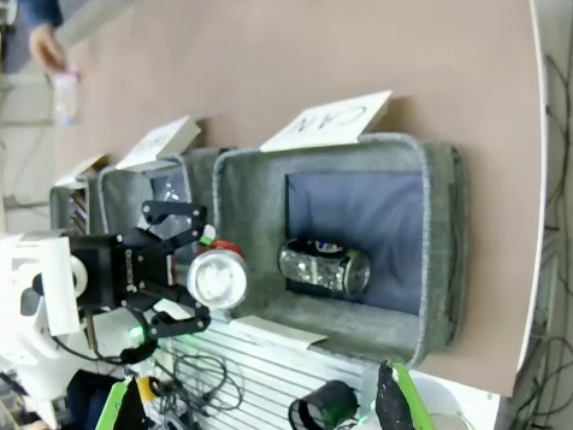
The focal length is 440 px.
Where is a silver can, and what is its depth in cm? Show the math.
Location: (324, 265)
Edge pixels: (278, 253), (370, 277)
Size in pixels = √((370 - 278)² + (277 - 253)²) = 95 px
Real size ≈ 11.9 cm
Depth = focal length · real size / size in pixels = 440 · 11.9 / 95 = 55.1 cm
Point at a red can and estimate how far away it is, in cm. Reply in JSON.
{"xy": [216, 278], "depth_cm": 39.5}
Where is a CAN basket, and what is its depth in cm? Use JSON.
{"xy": [442, 248], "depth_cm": 36.7}
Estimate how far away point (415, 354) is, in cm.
37.6
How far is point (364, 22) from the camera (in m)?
0.446
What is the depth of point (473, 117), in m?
0.386
